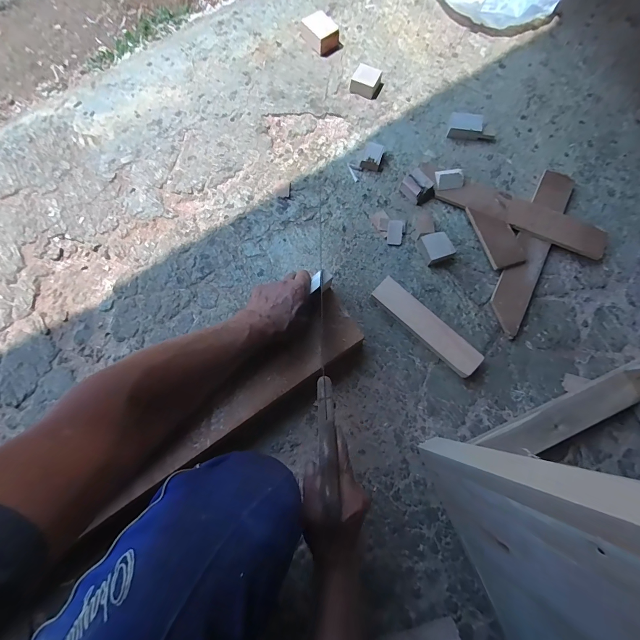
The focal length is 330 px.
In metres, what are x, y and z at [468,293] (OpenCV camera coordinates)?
(0.287, -0.051, 0.638)

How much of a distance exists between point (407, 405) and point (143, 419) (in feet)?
1.49

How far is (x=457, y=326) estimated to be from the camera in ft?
2.04

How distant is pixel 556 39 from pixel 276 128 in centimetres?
68.5

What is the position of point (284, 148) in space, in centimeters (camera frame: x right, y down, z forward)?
(-7.7, -37.0, 71.6)

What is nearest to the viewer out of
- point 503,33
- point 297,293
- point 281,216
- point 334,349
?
point 297,293

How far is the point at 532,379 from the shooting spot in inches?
23.67

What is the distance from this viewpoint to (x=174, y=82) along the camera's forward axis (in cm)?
75.2

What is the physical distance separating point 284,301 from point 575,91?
0.82m

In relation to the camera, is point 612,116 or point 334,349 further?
point 612,116

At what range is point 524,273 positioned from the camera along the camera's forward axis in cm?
62.4

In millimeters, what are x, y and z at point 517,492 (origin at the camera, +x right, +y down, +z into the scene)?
(183, 160, 306)

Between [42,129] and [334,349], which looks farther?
[42,129]

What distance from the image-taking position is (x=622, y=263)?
0.65 m

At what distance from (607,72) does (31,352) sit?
134.2cm

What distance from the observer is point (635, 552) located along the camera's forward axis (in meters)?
0.20

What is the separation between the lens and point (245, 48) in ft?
2.52

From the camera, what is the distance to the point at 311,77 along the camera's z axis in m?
0.75

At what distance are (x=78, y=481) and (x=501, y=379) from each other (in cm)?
62.5

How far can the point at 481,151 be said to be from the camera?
70.5 cm

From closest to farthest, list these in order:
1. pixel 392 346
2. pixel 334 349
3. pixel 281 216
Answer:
pixel 334 349 < pixel 392 346 < pixel 281 216

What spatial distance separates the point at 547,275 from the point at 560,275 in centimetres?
2.5

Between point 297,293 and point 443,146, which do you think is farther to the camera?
point 443,146
